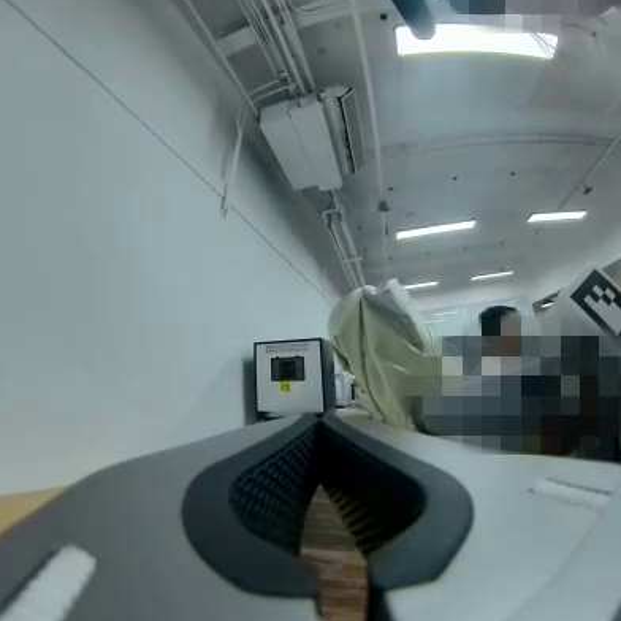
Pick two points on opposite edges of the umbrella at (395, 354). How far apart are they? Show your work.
Physical size ≈ 6.4 cm
Edges: (352, 376), (430, 337)
Size in the image = √((430 - 352)² + (376 - 337)²) = 87 px
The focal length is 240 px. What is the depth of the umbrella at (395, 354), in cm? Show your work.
Depth = focal length · physical size / size in the image = 240 · 6.4 / 87 = 17.7 cm
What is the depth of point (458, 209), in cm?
390.2
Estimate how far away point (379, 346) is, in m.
0.169
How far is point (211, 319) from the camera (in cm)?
121.0
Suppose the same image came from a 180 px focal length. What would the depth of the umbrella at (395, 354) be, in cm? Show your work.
Depth = focal length · physical size / size in the image = 180 · 6.4 / 87 = 13.2 cm
